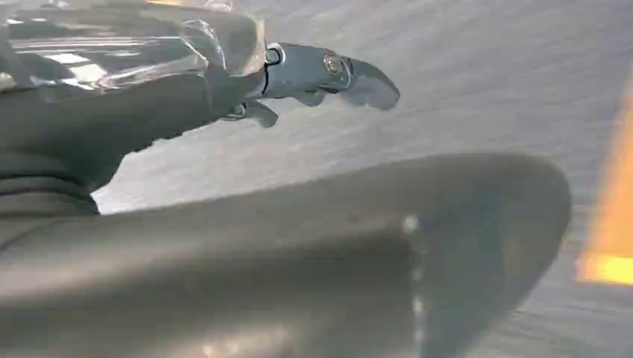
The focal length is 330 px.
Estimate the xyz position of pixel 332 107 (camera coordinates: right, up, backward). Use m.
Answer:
(0.027, 0.116, -0.514)

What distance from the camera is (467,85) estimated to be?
44.3 centimetres

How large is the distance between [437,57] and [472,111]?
91mm

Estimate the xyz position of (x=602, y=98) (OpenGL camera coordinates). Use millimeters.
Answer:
(351, 101, -393)

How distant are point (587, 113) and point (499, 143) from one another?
102 millimetres

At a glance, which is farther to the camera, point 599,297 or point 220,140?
point 220,140

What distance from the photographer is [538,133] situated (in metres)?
0.421

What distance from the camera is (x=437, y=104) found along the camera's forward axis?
459 mm

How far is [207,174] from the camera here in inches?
24.35

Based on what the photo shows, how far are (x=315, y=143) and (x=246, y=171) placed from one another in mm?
142

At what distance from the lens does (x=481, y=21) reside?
428mm

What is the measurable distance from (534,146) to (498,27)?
0.539ft

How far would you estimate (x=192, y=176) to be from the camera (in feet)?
2.077

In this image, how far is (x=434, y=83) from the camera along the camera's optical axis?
18.00 inches

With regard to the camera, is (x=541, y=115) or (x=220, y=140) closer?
(x=541, y=115)

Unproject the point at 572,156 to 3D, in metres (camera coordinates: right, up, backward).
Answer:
(0.329, 0.031, -0.411)

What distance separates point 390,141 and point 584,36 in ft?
0.866

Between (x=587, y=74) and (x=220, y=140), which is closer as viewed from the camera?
(x=587, y=74)

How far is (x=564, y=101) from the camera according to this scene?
1.334 feet

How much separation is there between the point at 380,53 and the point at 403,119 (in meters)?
0.104

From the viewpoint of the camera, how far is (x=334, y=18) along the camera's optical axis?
0.496 meters
